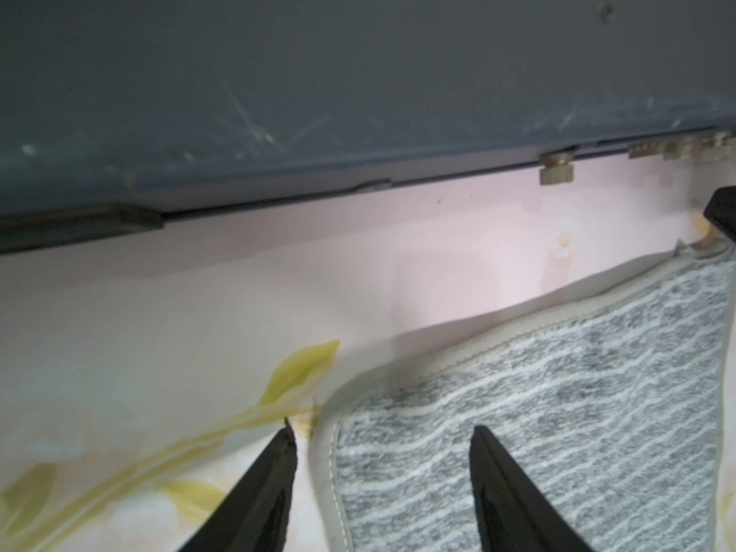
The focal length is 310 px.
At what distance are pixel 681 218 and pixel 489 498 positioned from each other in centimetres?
17.5

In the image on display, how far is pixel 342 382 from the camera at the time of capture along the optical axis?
0.363 feet

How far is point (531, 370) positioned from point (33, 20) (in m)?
0.167

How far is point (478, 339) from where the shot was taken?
0.126m

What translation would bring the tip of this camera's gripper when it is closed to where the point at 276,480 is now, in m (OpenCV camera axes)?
(-0.028, 0.000, -0.015)

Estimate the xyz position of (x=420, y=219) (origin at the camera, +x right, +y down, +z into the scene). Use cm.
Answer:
(1.9, -1.9, 11.1)

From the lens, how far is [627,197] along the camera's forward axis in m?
0.141

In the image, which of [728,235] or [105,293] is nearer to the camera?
[105,293]

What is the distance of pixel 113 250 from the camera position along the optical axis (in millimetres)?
86

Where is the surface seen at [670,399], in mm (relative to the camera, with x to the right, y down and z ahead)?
(176, 67, 171)

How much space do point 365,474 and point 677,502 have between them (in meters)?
0.217

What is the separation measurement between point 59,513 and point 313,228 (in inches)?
3.98

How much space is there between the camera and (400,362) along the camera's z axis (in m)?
0.117

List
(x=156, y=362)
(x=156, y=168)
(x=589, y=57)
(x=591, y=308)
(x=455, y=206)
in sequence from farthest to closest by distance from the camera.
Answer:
1. (x=591, y=308)
2. (x=455, y=206)
3. (x=156, y=362)
4. (x=589, y=57)
5. (x=156, y=168)

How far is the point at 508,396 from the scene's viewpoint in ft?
0.443

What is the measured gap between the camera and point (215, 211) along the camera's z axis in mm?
88

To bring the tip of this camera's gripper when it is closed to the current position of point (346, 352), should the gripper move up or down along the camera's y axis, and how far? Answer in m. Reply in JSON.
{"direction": "up", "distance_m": 0.024}

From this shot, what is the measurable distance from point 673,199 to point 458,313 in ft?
0.447

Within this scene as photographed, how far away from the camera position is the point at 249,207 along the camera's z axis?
0.296 feet

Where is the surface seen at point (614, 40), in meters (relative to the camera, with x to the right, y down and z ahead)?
(0.062, -0.056, 0.073)

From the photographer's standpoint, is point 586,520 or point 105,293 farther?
point 586,520

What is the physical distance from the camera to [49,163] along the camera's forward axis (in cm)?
4.6

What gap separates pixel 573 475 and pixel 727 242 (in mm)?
158

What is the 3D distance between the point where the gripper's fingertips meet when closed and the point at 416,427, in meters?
0.031

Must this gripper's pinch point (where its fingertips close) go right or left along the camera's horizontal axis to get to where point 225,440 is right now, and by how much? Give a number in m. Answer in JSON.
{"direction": "left", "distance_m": 0.050}

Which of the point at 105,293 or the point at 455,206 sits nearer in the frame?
the point at 105,293

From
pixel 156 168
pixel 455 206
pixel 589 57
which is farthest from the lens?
pixel 455 206
